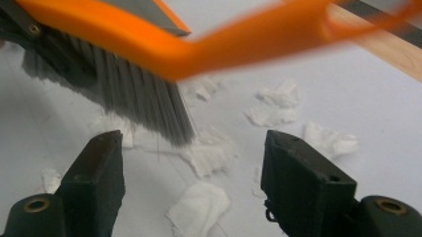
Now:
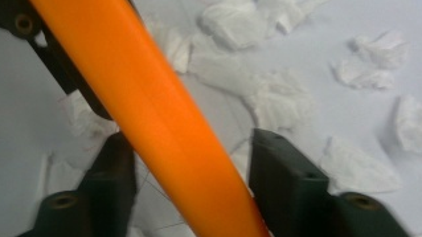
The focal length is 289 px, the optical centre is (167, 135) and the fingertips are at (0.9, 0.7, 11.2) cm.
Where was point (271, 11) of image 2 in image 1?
[189, 87]
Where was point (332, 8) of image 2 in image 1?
[238, 74]
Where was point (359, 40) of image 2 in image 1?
[262, 91]
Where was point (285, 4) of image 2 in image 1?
[198, 80]
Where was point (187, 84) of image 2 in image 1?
[136, 155]
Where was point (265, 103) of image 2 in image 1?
[198, 155]
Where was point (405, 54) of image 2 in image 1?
[299, 94]
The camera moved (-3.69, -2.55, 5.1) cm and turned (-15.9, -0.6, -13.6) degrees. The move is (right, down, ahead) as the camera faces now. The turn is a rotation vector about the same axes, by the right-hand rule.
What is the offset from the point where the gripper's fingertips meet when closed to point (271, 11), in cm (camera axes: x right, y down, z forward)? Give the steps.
In image 1: (189, 87)
Lens distortion: small
Corrected for the turn = (189, 87) rotated by (15.9, 0.6, 13.6) degrees = (216, 7)
Parallax in x = 216 − 271 = -55 px
Pixels from centre = 216 − 167 = 49 px
Depth = (focal length × move right − pixels from centre × move ahead) / parallax = (289 × (-3.69) − 49 × 5.1) / (-55) = (-1066.41 − 249.9) / (-55) = -1316.31 / (-55) = 23.9 cm
Right of the camera ≈ 8.7 cm
Down from the camera ≈ -10.5 cm
Offset = (right, down, depth) − fingertips = (8.7, -10.5, 23.9) − (0.9, 0.7, 11.2) = (7.8, -11.2, 12.7) cm
Between the fingers? no
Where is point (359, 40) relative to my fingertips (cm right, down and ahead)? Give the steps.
In image 1: (262, 91)
Lens distortion: small
Corrected for the turn = (262, 91) rotated by (15.9, 0.6, 13.6) degrees = (291, 30)
Parallax in x = 291 − 359 = -68 px
Pixels from centre = 291 − 167 = 124 px
Depth = (focal length × move right − pixels from centre × move ahead) / parallax = (289 × (-3.69) − 124 × 5.1) / (-68) = (-1066.41 − 632.4) / (-68) = -1698.81 / (-68) = 25.0 cm
Right of the camera ≈ 16.8 cm
Down from the camera ≈ -8.4 cm
Offset = (right, down, depth) − fingertips = (16.8, -8.4, 25.0) − (0.9, 0.7, 11.2) = (15.9, -9.1, 13.8) cm
Between the fingers? no
